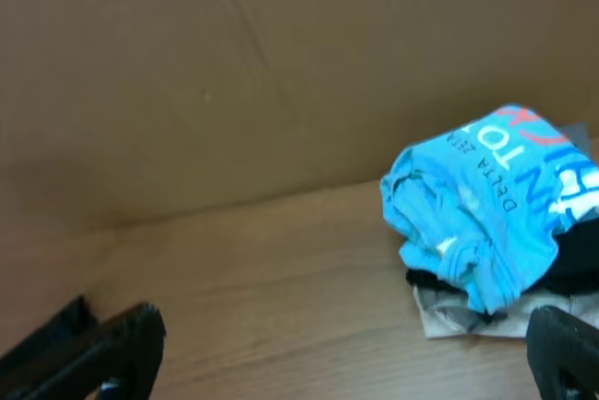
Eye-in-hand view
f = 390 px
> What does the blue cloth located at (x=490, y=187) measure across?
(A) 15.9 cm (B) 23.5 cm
(B)
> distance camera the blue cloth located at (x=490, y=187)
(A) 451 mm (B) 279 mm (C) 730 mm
(A)
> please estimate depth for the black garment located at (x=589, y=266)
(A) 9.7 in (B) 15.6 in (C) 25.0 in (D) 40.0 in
(B)
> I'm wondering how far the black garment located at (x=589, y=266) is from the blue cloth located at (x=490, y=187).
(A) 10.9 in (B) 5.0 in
(B)
